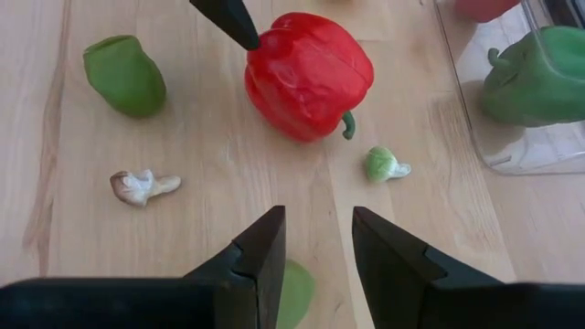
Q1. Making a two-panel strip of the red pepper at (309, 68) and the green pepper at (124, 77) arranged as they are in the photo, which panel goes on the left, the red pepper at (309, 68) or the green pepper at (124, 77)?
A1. The green pepper.

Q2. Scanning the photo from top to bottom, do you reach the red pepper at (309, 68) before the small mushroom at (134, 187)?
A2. Yes.

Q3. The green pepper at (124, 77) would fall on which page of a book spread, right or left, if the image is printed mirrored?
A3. Right.

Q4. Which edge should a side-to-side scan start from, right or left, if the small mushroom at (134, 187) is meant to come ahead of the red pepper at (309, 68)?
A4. Left.

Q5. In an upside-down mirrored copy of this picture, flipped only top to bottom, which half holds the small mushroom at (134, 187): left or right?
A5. Left.

